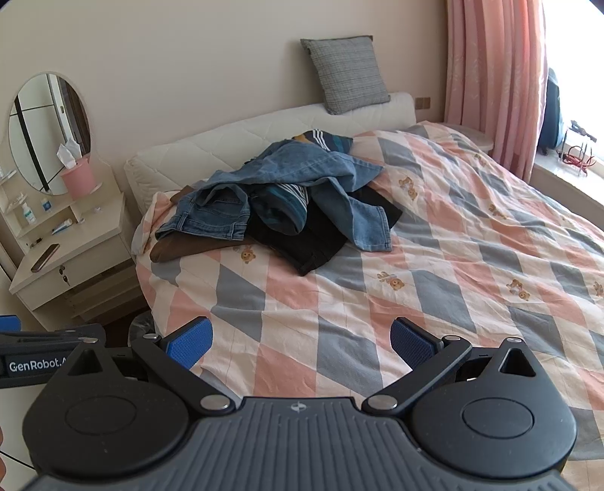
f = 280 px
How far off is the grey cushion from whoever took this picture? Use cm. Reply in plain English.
Maybe 110.3 cm.

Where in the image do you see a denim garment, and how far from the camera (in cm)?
(339, 177), 69.1 cm

